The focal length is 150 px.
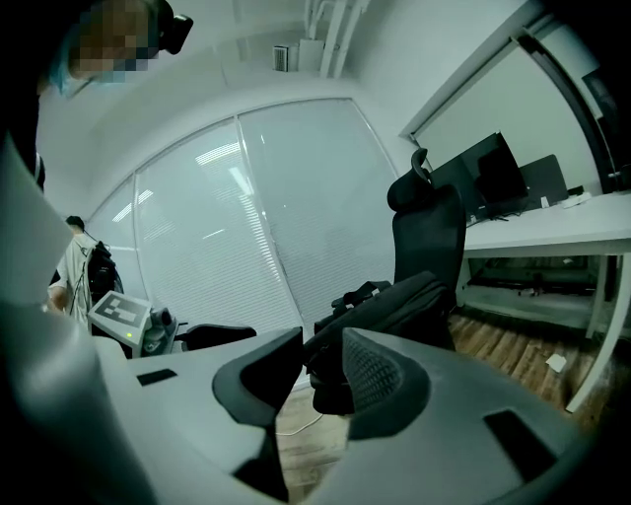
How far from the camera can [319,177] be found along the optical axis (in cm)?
110.0

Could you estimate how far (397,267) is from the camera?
0.728 metres

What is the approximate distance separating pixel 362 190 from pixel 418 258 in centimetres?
82.3

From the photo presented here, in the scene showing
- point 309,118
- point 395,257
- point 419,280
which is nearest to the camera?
point 419,280

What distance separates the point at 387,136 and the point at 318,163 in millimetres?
872

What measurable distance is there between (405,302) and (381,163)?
141.9cm

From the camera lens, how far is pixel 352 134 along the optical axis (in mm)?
1172

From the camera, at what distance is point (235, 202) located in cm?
100.1

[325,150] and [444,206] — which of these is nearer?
[444,206]

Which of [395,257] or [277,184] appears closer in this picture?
[395,257]

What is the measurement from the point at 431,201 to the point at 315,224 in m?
0.776

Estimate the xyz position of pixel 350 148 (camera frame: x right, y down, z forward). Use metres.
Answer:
(0.299, -0.941, 1.156)

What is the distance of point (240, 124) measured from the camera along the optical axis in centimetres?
103.3

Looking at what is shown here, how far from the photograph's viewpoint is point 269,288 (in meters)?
1.005

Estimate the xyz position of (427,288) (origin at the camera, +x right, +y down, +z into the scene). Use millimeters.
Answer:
(177, 56, 204)

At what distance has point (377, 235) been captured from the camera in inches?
44.82

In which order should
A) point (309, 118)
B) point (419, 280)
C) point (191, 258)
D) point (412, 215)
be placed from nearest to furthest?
point (419, 280) → point (412, 215) → point (191, 258) → point (309, 118)

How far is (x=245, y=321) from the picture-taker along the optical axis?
0.968 meters

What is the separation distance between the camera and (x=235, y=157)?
1016mm

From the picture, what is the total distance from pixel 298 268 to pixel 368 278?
538 millimetres

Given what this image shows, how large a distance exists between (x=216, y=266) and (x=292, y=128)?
1318 mm

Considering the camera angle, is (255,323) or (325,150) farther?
(325,150)

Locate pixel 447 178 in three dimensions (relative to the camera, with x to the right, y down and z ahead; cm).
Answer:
(96.1, -56.0, 82.4)
